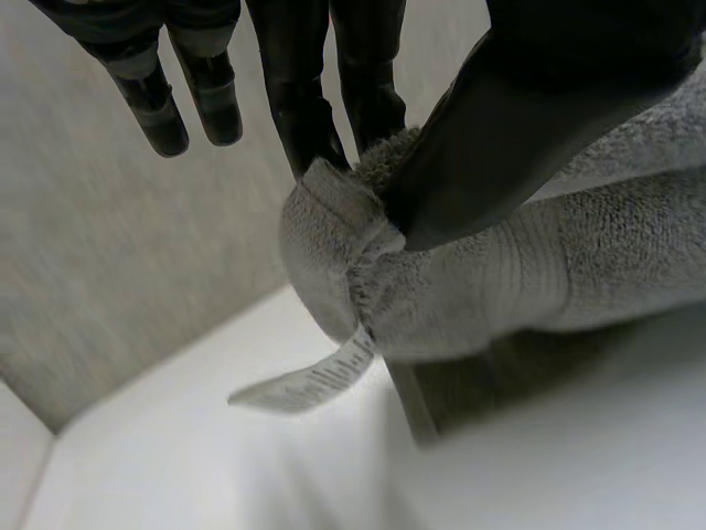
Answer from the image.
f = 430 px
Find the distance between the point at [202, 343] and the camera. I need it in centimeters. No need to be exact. Approx. 69 cm.
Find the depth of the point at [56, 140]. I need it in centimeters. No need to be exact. Approx. 59 cm.
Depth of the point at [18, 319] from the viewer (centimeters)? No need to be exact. Approx. 61 cm.
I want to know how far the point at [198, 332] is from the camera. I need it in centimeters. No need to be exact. Approx. 71 cm.
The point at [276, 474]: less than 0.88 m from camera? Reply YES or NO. YES.
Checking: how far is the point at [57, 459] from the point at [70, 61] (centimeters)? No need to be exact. Approx. 53 cm.
